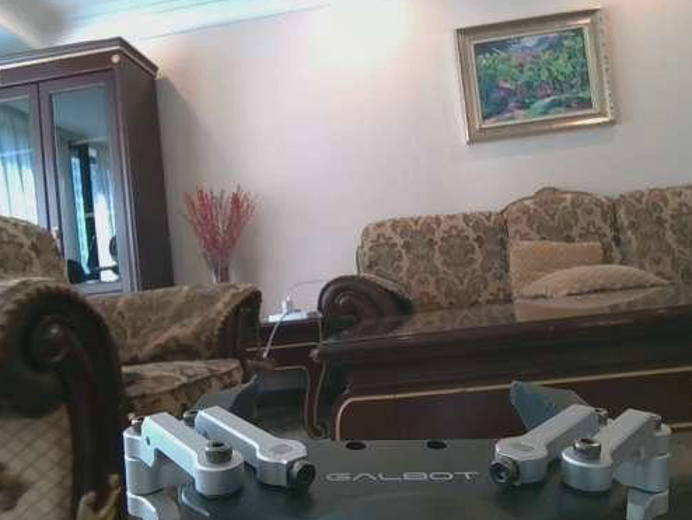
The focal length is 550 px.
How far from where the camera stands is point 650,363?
2.895ft

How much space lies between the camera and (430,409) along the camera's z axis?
3.066 ft

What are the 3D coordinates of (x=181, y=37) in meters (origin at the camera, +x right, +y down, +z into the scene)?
(-0.989, -1.341, 3.343)

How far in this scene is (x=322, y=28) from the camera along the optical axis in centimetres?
322.0

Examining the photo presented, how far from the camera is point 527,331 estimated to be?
0.88m

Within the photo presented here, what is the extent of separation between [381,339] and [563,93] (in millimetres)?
2568

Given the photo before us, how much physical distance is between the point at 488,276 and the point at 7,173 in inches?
102.97

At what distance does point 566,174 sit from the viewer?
297.2 cm

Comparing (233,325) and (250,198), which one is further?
(250,198)

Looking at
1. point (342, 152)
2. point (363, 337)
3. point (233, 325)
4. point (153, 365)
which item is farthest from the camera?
point (342, 152)

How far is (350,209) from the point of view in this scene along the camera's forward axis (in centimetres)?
312.2

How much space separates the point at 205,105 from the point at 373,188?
112.5 cm

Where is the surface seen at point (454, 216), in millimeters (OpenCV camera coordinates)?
(546, -217, 2769)

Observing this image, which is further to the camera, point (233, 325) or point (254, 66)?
point (254, 66)

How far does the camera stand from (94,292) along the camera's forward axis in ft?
9.24

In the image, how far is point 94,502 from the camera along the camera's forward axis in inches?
35.92

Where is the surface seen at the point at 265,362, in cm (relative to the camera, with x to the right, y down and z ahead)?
(-27.5, 35.1, 189.3)

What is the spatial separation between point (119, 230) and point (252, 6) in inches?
60.53

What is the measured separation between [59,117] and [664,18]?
10.831 feet

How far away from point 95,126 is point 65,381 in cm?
240.8

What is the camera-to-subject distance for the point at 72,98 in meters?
2.97

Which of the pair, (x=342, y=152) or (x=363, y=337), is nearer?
(x=363, y=337)

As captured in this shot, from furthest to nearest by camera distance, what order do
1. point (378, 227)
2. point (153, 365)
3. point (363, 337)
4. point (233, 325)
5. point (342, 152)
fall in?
point (342, 152) → point (378, 227) → point (233, 325) → point (153, 365) → point (363, 337)
